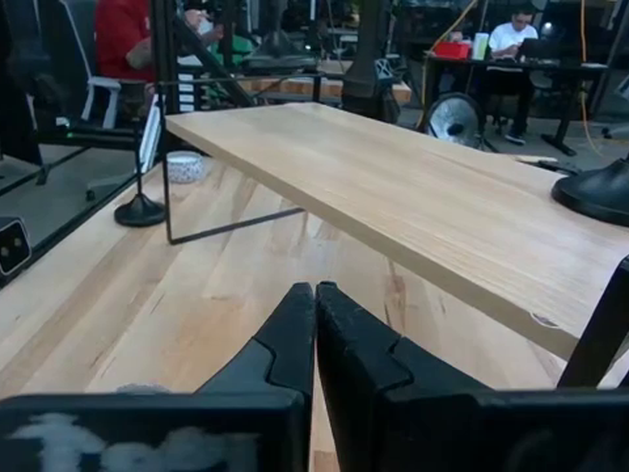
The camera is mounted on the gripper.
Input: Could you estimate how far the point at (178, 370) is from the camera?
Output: 316 mm
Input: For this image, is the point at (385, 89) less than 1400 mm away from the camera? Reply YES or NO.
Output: YES
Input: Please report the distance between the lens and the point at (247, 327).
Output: 368 mm
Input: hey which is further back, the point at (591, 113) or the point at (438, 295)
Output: the point at (591, 113)
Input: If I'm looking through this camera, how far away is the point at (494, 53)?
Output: 3365 mm
